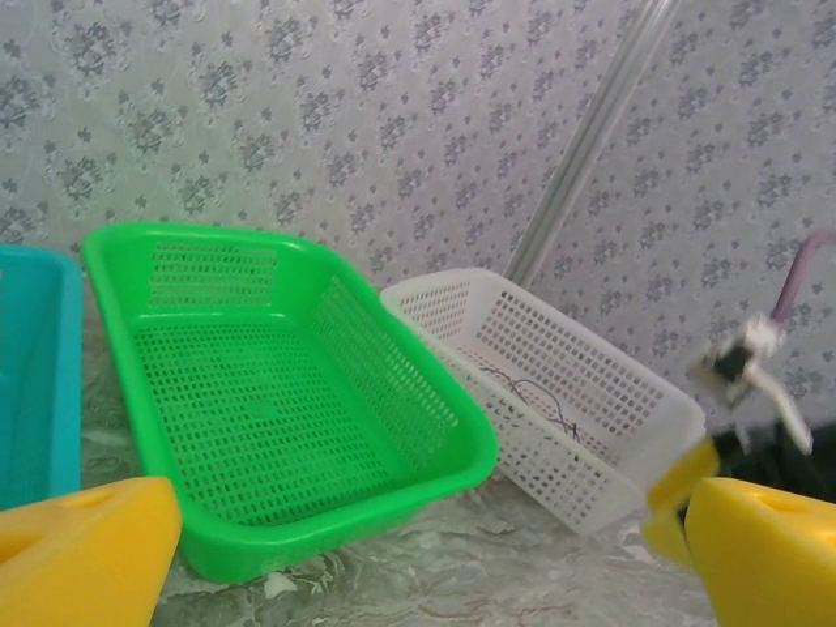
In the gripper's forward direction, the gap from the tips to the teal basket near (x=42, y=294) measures 0.285 metres.
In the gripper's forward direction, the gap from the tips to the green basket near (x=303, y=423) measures 0.322 metres.
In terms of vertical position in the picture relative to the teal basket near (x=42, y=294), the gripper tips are further down.
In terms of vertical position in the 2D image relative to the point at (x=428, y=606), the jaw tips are further up.
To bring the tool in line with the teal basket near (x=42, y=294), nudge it left.
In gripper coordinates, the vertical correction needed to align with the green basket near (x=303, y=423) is 0.230 metres down.
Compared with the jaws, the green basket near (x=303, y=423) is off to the left.
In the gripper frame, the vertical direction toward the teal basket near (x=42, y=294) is down.
